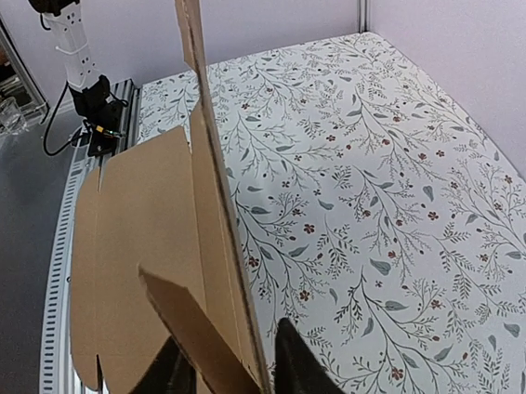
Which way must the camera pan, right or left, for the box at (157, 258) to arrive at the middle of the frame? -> Left.
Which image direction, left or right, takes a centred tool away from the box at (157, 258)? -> Right.
